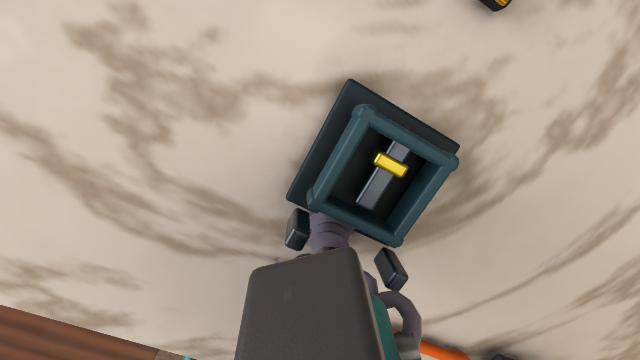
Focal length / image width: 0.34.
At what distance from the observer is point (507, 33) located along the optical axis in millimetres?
108

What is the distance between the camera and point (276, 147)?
0.118 m

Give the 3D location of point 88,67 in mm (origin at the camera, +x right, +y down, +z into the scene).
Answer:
(-100, -49, 102)

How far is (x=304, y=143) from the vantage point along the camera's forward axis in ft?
0.387

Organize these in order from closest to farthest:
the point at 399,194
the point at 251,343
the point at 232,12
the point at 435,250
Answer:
the point at 251,343
the point at 232,12
the point at 399,194
the point at 435,250

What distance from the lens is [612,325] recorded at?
17.6 centimetres

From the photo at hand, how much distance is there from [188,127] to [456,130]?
0.133 meters

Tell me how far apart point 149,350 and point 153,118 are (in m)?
0.466

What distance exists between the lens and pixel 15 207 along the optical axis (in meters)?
0.119

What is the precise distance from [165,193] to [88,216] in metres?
0.043

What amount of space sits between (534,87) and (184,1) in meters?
0.166

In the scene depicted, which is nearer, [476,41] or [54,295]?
[476,41]

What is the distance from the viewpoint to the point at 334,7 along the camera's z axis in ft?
0.330

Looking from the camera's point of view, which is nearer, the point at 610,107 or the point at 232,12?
the point at 232,12

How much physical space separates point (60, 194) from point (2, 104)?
1.74 inches

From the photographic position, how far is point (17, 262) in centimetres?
12.8

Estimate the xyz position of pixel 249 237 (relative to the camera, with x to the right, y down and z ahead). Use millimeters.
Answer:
(-40, 33, 133)

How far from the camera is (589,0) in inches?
4.17

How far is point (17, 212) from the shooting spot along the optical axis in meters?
0.120

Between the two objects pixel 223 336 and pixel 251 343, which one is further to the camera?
pixel 223 336

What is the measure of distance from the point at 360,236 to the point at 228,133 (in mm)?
91

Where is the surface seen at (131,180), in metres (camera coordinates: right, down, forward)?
(-0.095, 0.000, 0.118)

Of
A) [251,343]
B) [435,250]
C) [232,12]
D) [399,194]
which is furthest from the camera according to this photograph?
[435,250]
